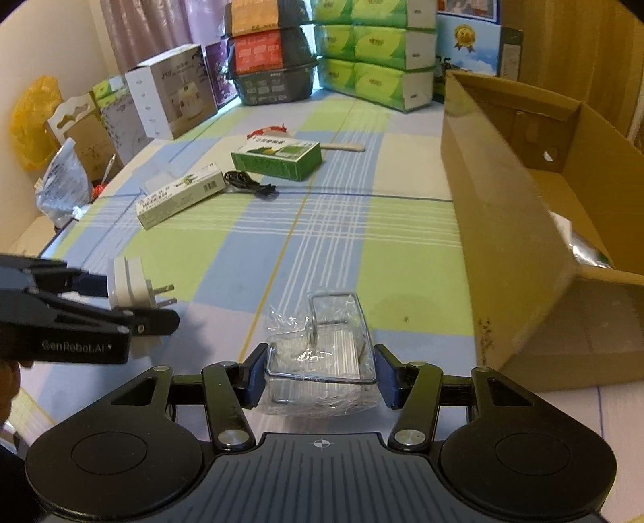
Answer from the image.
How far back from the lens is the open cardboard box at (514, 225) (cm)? ~13.8 cm.
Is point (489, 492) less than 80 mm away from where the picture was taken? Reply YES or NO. YES.
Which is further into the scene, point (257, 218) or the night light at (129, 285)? Point (257, 218).
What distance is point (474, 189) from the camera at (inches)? ~8.5 in.
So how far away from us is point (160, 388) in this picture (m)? ~0.073 m.
